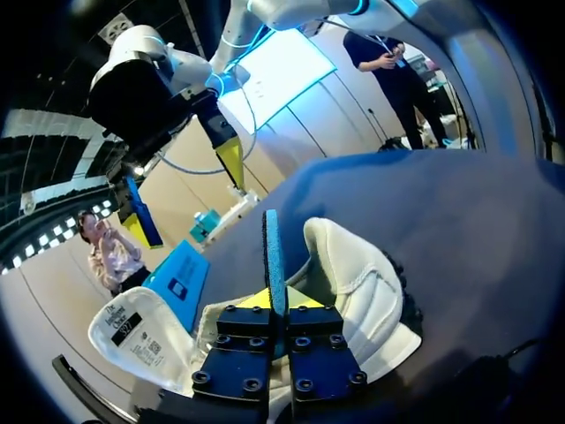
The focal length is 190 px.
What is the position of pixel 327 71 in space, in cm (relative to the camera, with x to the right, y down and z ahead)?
(38.4, -118.4, 114.8)

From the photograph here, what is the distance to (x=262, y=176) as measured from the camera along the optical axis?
213.8 centimetres

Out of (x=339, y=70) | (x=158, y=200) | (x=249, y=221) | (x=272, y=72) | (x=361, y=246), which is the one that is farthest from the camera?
(x=158, y=200)

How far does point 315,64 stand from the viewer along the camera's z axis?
3.686 ft

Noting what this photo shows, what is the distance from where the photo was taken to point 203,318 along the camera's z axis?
0.117 m

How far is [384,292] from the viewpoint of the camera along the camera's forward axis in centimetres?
8.6

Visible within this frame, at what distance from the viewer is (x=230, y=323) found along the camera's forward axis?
0.225ft

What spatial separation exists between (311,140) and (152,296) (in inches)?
84.66

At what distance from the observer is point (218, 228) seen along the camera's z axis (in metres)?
1.748

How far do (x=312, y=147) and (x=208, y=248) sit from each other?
164.3 cm

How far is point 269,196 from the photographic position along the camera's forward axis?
92.3 cm

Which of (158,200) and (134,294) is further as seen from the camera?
(158,200)

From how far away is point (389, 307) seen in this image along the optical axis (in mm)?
84

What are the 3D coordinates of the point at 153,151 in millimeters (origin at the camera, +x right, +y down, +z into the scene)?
(-128, -65, 147)

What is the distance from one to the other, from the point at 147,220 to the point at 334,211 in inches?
12.70

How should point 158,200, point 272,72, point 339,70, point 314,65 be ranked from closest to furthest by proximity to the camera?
point 314,65, point 272,72, point 339,70, point 158,200

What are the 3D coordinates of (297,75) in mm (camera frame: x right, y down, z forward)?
(135, -1175, 1232)

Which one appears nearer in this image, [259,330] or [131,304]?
[259,330]

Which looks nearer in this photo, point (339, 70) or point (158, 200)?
point (339, 70)

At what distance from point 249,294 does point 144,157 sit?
0.283 metres

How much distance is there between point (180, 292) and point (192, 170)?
81.61 inches

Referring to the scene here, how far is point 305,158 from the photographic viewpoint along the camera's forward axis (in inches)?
81.57

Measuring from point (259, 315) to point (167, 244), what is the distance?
2.861 metres
